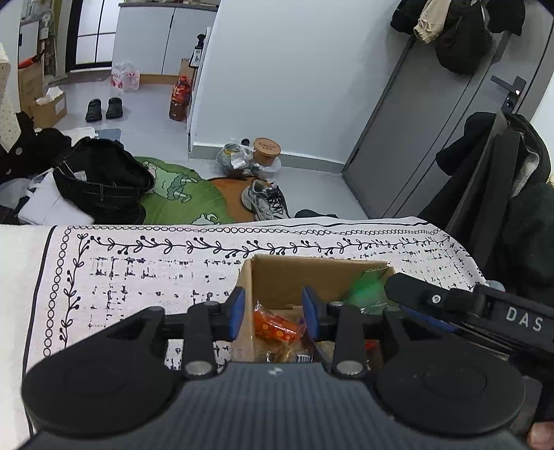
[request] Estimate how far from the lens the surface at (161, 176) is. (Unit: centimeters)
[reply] It's 105.4 cm away.
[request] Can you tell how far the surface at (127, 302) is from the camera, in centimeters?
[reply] Maybe 24.0 cm.
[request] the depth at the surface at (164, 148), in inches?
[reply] Looks like 47.5 in.
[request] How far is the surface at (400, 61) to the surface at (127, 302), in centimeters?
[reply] roughly 151.0 cm
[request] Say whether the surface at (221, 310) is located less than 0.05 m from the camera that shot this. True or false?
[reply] false
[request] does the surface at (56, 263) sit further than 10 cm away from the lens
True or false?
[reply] true
